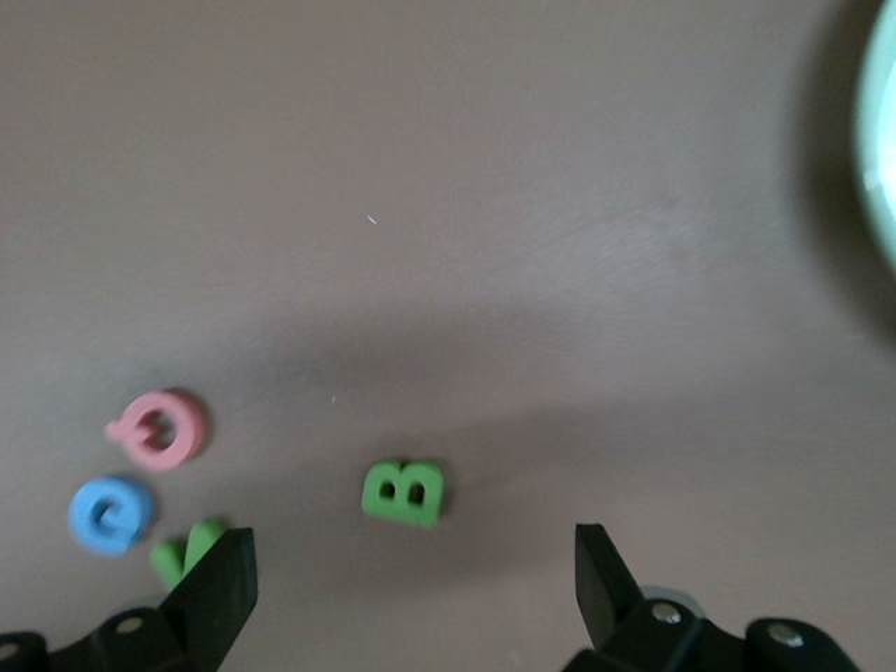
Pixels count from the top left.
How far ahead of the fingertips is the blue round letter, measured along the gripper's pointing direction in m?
0.066 metres.

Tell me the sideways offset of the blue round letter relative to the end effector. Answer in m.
0.135 metres left.

